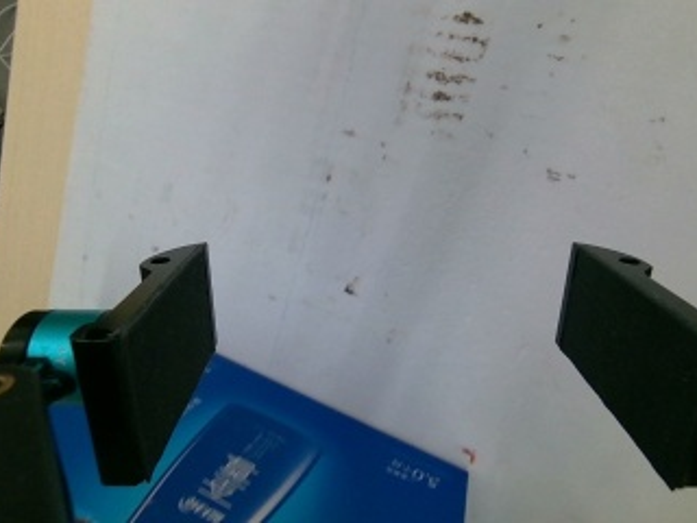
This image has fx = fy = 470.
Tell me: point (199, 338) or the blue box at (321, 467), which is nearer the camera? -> point (199, 338)
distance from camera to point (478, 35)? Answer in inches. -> 10.8 in
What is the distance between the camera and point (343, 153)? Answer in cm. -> 30.8 cm
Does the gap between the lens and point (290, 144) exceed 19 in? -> no
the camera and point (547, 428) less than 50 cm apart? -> yes
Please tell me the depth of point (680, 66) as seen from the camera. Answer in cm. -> 24.9 cm
